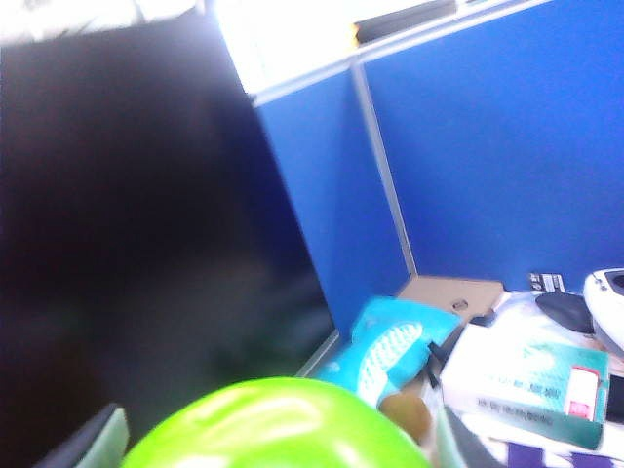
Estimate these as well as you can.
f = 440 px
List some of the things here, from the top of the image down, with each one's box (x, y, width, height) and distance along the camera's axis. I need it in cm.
1. black monitor: [0, 15, 333, 451]; 32.1 cm
2. brown cardboard box: [398, 276, 105, 47]; 74.5 cm
3. black computer mouse: [535, 292, 59, 42]; 57.9 cm
4. blue plastic packet: [316, 297, 144, 110]; 63.4 cm
5. brown round object: [379, 392, 53, 51]; 49.5 cm

